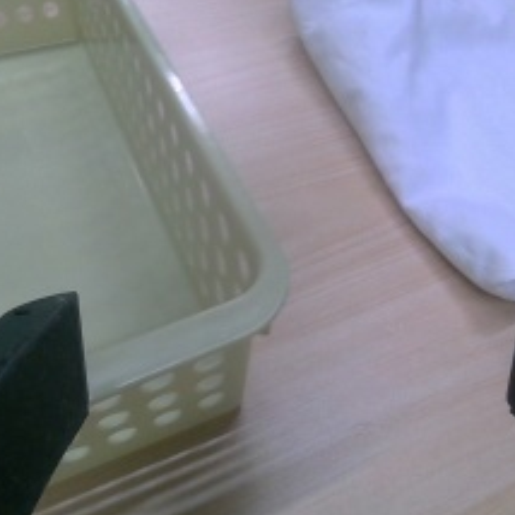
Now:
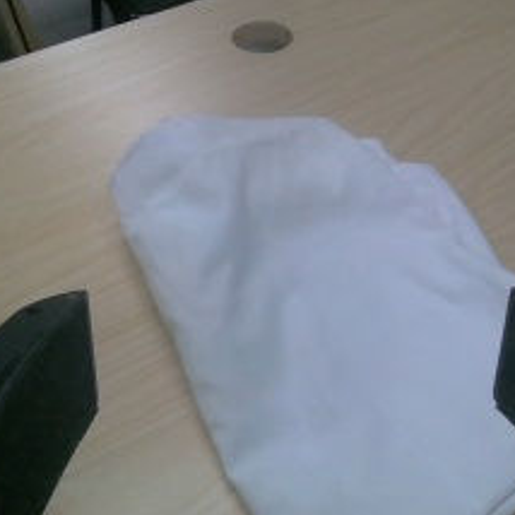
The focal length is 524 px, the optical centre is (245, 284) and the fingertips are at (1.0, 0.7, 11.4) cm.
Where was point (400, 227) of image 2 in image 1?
out of view
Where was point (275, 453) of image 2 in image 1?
[449, 191]
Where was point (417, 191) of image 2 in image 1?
out of view
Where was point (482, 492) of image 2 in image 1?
out of view
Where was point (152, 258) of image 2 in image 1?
[335, 46]
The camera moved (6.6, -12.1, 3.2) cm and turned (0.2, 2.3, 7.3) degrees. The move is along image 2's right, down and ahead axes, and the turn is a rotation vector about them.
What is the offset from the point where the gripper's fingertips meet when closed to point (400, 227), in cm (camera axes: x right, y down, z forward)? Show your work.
Same point in image 1: out of view, so can't triangulate
Depth by eye ≈ 27.4 cm
Right of the camera = (x - centre x) × depth / focal length = (400 - 245) × 27.4 / 524 = 8.1 cm
Down from the camera = (y - centre y) × depth / focal length = (227 - 284) × 27.4 / 524 = -3.0 cm
Offset = (right, down, depth) - fingertips = (8.1, -3.0, 27.4) - (1.0, 0.7, 11.4) = (7.1, -3.7, 16.0) cm
Is that point where the fingertips would close? no
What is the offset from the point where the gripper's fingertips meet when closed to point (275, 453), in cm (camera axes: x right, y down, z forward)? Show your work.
Same point in image 1: (449, 191)
Lens distortion: small
Without the rotation = (449, 191) rotated by (-0.2, -2.3, -7.3) degrees = (412, 171)
Parallax in y = 171 - 453 = -282 px
Pixels from centre = 171 - 284 = -113 px
Depth = (focal length × move down - pixels from centre × move ahead) / parallax = (524 × (-12.1) - (-113) × 3.2) / (-282) = (-6340.4 - (-361.6)) / (-282) = -5978.8 / (-282) = 21.2 cm
Right of the camera = (x - centre x) × depth / focal length = (275 - 245) × 21.2 / 524 = 1.2 cm
Down from the camera = (y - centre y) × depth / focal length = (453 - 284) × 21.2 / 524 = 6.8 cm
Offset = (right, down, depth) - fingertips = (1.2, 6.8, 21.2) - (1.0, 0.7, 11.4) = (0.2, 6.1, 9.8) cm
Is that point where the fingertips would close? no
